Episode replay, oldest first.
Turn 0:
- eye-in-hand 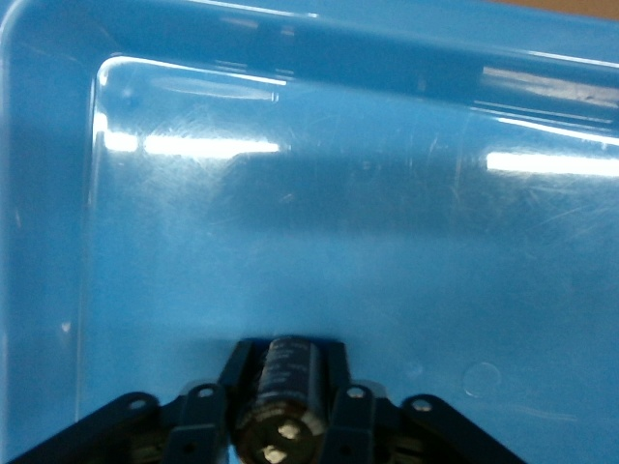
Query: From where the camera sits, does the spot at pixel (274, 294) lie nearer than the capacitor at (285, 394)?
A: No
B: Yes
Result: A
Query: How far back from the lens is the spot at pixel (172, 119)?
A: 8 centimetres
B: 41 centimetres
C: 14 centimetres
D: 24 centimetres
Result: C
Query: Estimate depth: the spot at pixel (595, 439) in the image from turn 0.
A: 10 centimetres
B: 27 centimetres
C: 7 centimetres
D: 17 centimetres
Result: D
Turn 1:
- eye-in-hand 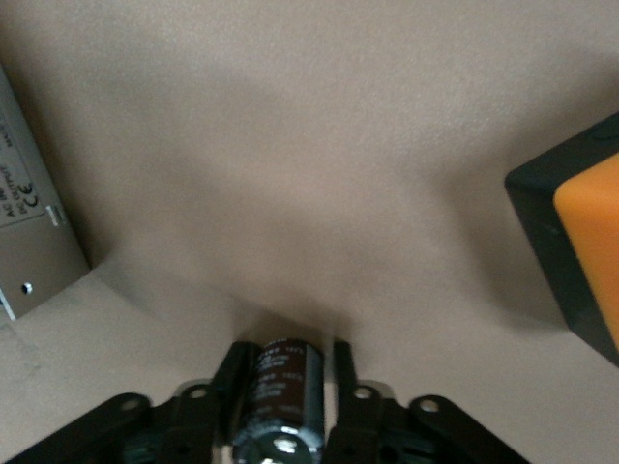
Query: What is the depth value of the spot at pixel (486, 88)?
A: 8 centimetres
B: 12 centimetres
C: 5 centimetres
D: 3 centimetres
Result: B
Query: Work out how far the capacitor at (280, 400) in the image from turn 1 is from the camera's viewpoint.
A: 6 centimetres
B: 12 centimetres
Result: B
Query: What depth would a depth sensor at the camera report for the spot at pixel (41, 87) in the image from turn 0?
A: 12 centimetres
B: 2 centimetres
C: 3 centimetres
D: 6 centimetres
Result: A
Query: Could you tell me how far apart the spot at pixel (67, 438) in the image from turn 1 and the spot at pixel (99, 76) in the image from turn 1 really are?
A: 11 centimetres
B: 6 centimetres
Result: A
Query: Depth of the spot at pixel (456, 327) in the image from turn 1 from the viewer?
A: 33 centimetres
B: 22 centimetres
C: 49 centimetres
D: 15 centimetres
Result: D
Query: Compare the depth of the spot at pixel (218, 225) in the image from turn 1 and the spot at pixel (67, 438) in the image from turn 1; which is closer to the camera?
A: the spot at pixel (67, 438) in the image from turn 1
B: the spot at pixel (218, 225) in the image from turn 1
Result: A
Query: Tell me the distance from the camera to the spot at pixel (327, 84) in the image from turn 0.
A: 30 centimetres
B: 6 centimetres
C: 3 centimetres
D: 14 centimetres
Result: D
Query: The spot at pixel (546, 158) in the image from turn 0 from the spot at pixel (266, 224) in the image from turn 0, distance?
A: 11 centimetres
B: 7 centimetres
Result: A
